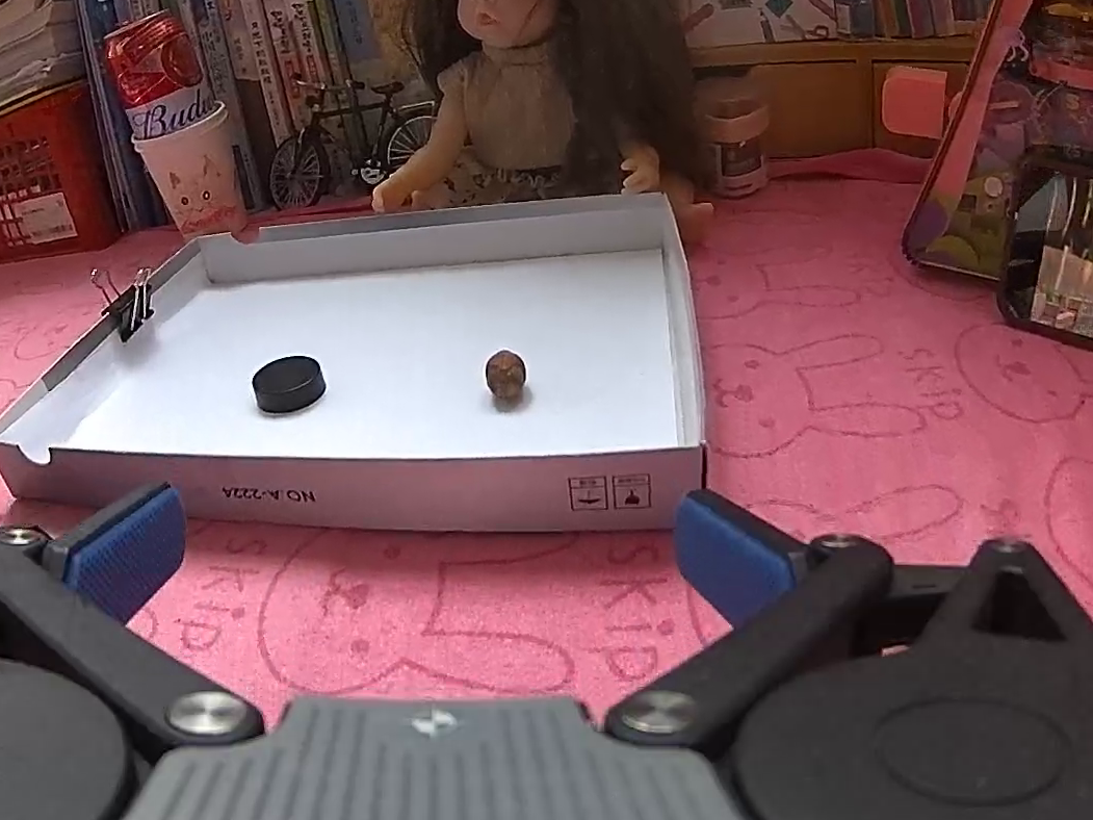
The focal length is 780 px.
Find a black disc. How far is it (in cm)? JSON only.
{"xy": [287, 385], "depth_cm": 35.3}
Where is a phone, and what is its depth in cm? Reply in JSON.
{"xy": [1084, 291], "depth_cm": 26.6}
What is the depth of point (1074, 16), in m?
0.254
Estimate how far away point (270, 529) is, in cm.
28.1
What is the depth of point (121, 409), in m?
0.375
